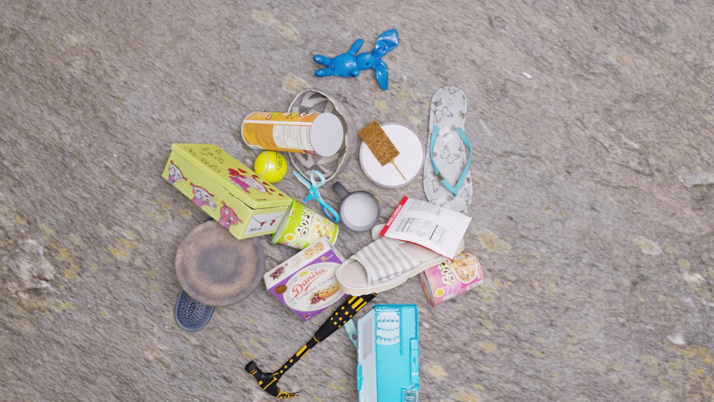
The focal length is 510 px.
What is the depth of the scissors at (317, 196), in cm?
99.9
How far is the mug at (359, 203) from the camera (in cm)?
101.1
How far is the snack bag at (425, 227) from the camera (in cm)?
97.9
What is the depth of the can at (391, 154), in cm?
102.5
